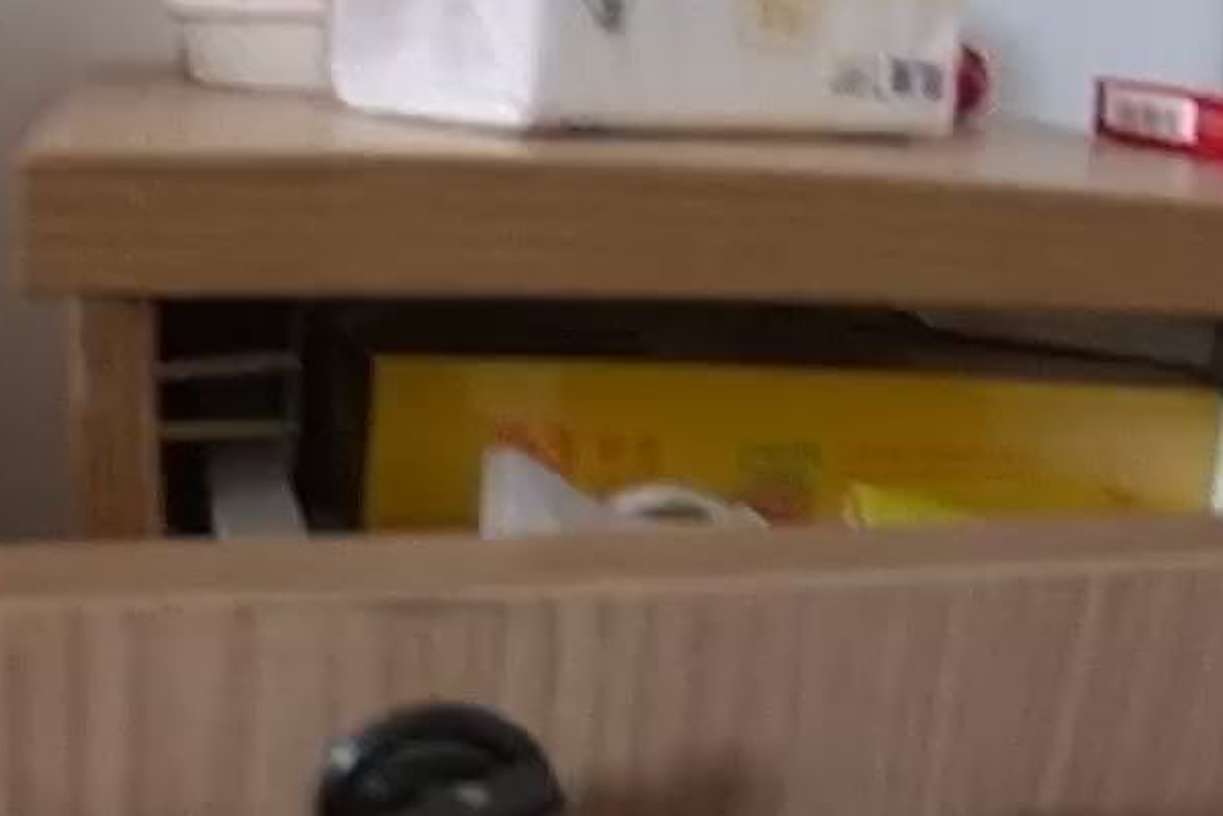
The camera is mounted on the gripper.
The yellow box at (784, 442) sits 13.7 in from the camera.
